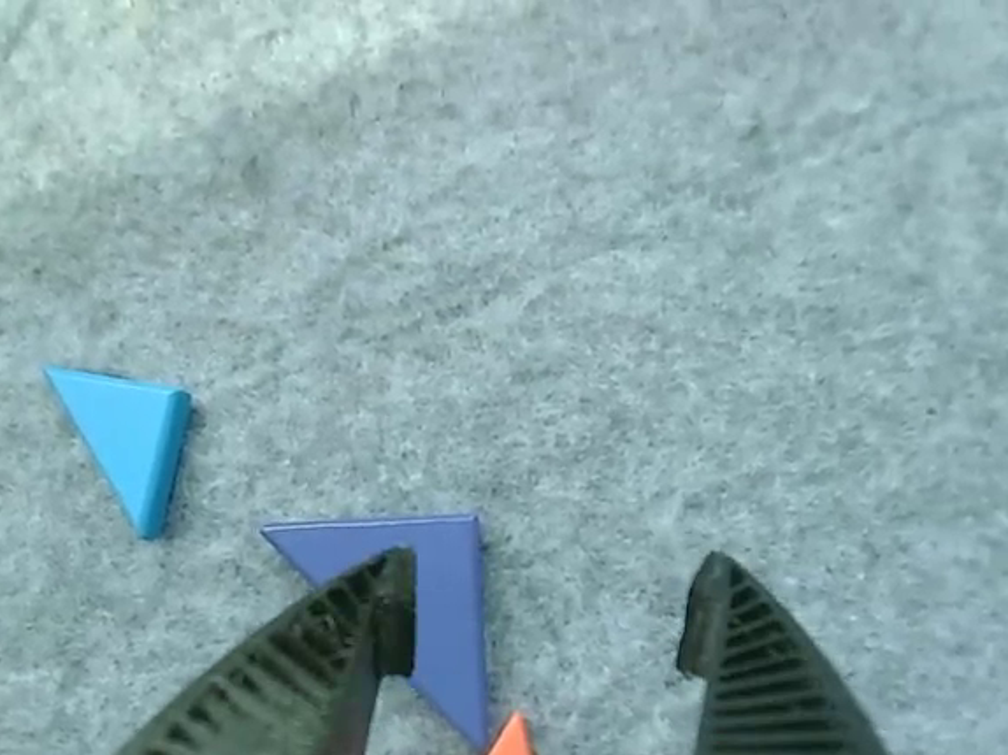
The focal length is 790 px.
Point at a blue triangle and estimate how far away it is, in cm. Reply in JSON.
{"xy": [130, 431], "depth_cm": 17.7}
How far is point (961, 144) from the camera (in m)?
0.177
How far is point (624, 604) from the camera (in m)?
0.168
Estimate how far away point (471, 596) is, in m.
0.162
